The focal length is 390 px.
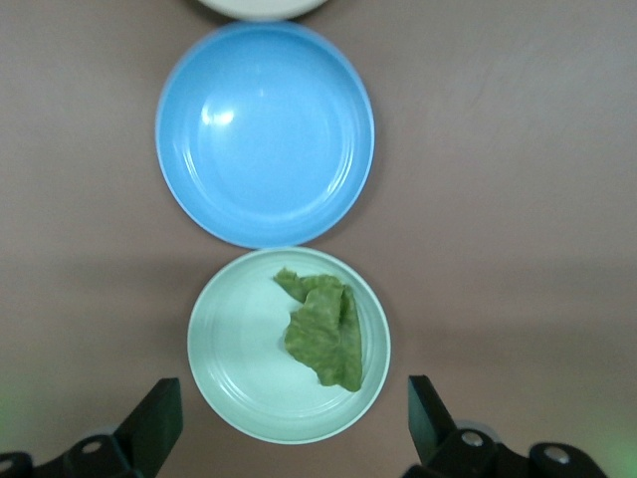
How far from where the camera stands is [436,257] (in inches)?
15.19

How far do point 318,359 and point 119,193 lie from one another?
264mm

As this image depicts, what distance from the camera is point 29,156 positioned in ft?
1.26

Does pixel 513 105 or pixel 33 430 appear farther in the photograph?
pixel 33 430

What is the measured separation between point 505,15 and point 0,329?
0.60 meters

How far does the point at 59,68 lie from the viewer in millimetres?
367

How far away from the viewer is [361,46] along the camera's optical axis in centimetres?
35.1

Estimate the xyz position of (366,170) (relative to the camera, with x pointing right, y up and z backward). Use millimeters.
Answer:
(42, 64, -355)

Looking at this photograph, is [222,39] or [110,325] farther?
[110,325]

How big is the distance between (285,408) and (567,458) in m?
0.36

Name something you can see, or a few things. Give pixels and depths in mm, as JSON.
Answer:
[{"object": "mint plate", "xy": [238, 368], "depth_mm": 410}, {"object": "lettuce", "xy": [323, 330], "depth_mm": 387}]

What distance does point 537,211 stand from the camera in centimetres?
36.8

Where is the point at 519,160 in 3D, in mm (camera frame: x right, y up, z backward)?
(186, 75, -360)

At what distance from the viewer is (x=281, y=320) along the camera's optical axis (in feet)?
1.32

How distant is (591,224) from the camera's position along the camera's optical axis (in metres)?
0.37

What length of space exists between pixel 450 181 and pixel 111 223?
34.3 centimetres

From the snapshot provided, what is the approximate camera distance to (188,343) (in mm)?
388
